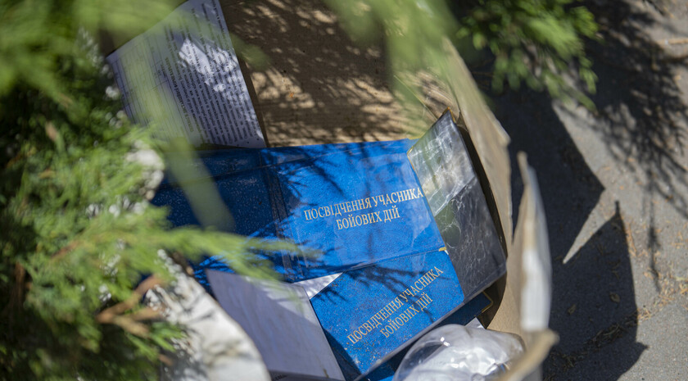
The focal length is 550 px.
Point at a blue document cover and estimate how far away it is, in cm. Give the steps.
Position in the image: (322, 206)
Endpoints: (157, 193), (430, 213)
Size in pixels = √((430 − 157)² + (213 − 193)²) = 274 px
True size ≈ 18.5 cm
Distance = focal length × true size / size in pixels = 550 × 18.5 / 274 = 37.1 cm
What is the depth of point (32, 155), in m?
0.251
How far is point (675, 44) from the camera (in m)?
0.477
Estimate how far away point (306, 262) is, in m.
0.359
